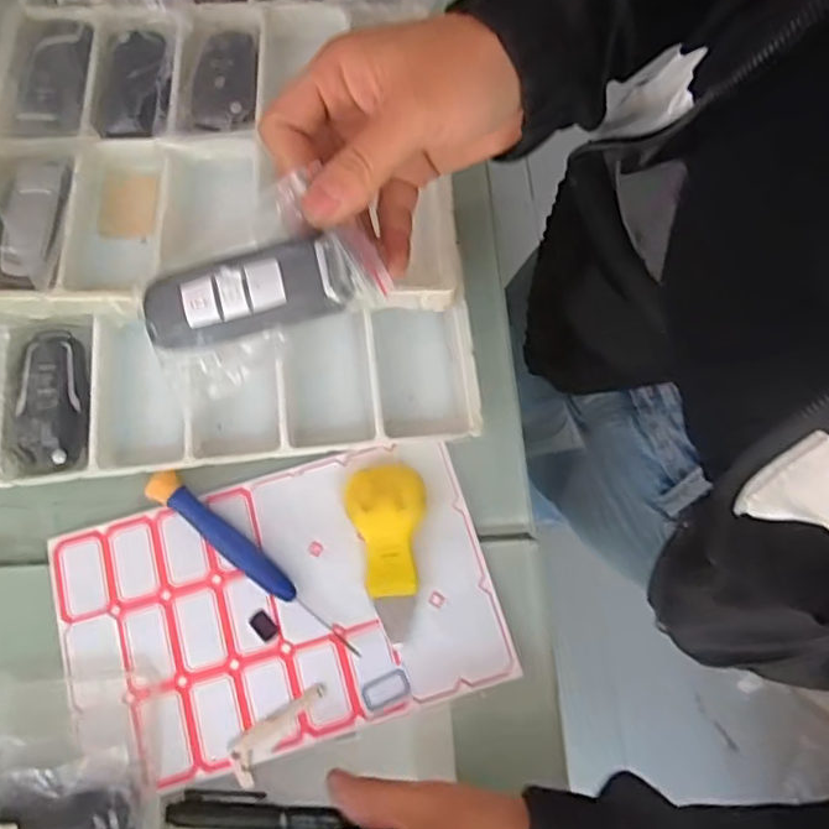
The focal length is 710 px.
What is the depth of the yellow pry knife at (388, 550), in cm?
33.3
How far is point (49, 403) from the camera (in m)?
0.344
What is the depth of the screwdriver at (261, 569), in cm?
33.3
